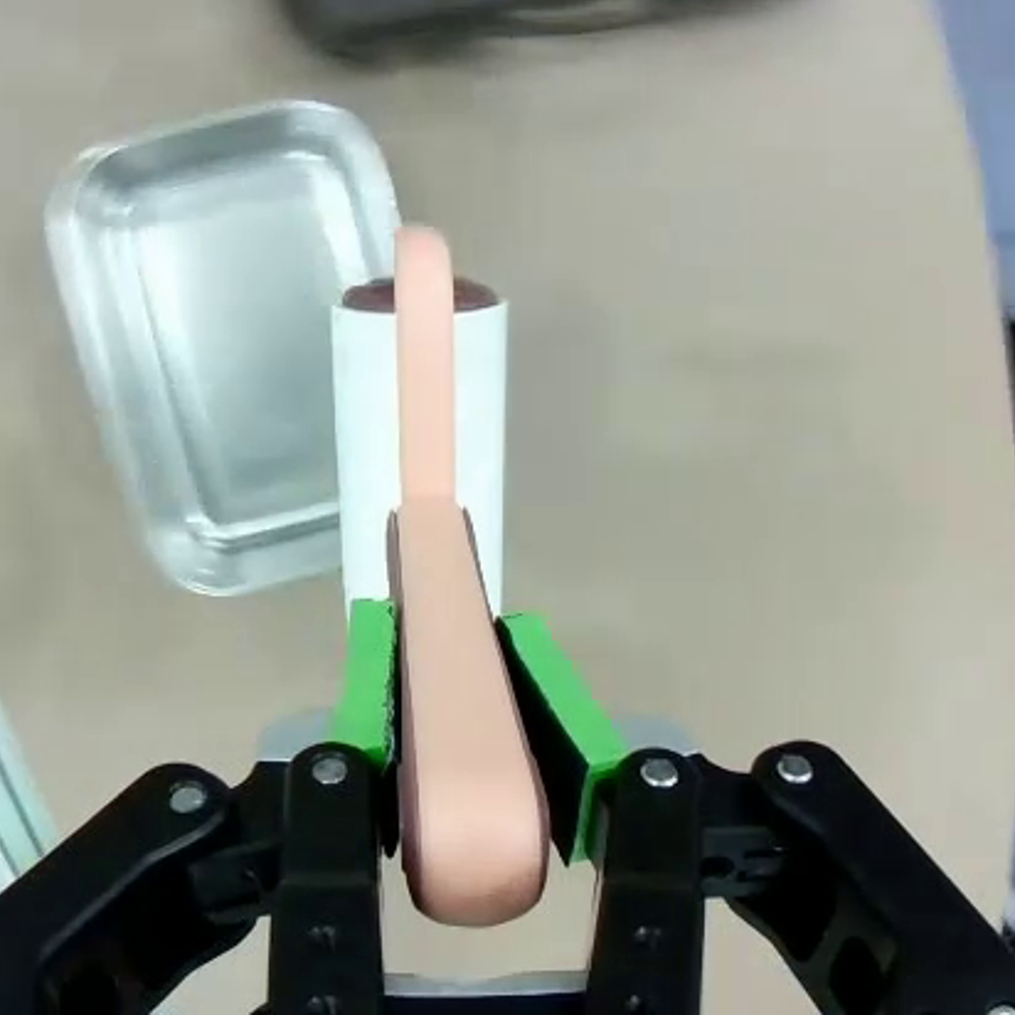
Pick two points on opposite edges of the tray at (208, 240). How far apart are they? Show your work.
Actual size ≈ 18.8 cm
Opposite edges: (196, 124), (313, 572)
Size in the image = √((313 - 196)² + (572 - 124)²) = 463 px
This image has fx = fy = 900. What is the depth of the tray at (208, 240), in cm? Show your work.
Depth = focal length × actual size / size in the image = 900 × 18.8 / 463 = 36.5 cm
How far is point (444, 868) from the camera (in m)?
0.100
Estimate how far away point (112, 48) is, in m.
0.361
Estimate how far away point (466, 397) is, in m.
0.201
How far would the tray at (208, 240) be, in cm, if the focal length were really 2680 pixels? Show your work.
Depth = focal length × actual size / size in the image = 2680 × 18.8 / 463 = 108.8 cm
